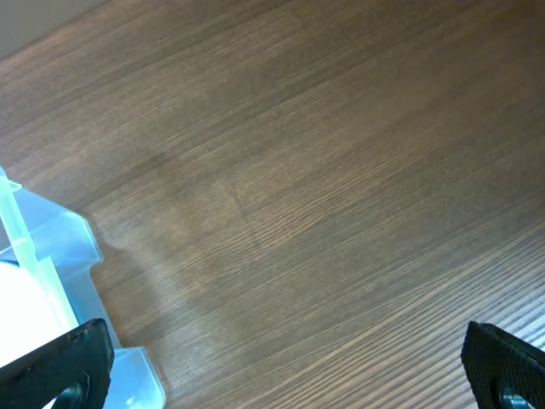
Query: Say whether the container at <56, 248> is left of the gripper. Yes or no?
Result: Yes.
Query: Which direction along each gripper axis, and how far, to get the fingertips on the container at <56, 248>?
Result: 218 millimeters to the left, then 103 millimeters down, then 209 millimeters forward.
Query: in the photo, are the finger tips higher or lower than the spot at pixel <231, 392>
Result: Higher.
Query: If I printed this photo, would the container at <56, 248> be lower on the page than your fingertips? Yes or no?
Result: No.
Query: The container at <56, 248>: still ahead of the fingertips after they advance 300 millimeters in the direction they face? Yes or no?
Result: No.
